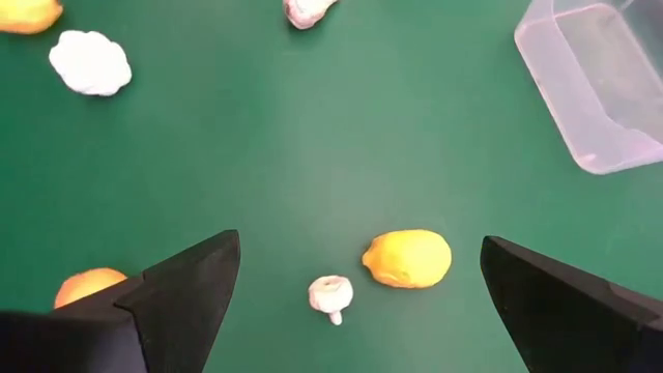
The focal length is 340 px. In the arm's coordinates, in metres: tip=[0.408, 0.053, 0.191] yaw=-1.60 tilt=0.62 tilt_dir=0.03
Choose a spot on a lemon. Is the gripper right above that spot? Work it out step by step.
Lemon: at (406, 258)
Going straight down, the gripper lands at: (353, 268)
Offset right in the image ≈ 0.040 m
Offset up in the image ≈ 0.005 m
Image right, in the arm's axes = (cos(yaw), sin(yaw)) = (cos(-1.60), sin(-1.60)) = (-0.029, -1.000)
Image up, in the arm's axes = (-sin(yaw), cos(yaw)) = (1.000, -0.029)
Move = offset right × image right + offset up × image up = 0.040 × (-0.029, -1.000) + 0.005 × (1.000, -0.029) = (0.004, -0.040) m
Goal = tip + move = (0.408, 0.053) + (0.004, -0.040) = (0.412, 0.013) m
Length of the move = √(0.004² + (-0.040)²) = 0.040 m
Lined up (within 0.02 m)? 0.040 ≥ 0.02, so no
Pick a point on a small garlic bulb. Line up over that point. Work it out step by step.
Small garlic bulb: at (329, 289)
Going straight down, the gripper lands at: (353, 268)
Offset right in the image ≈ -0.019 m
Offset up in the image ≈ -0.018 m
Image right, in the arm's axes = (cos(yaw), sin(yaw)) = (cos(-1.60), sin(-1.60)) = (-0.029, -1.000)
Image up, in the arm's axes = (-sin(yaw), cos(yaw)) = (1.000, -0.029)
Move = offset right × image right + offset up × image up = -0.019 × (-0.029, -1.000) + (-0.018) × (1.000, -0.029) = (-0.017, 0.020) m
Goal = tip + move = (0.408, 0.053) + (-0.017, 0.020) = (0.391, 0.073) m
Length of the move = √((-0.017)² + 0.020²) = 0.026 m
Lined up already (within 0.02 m)? 0.026 ≥ 0.02, so no
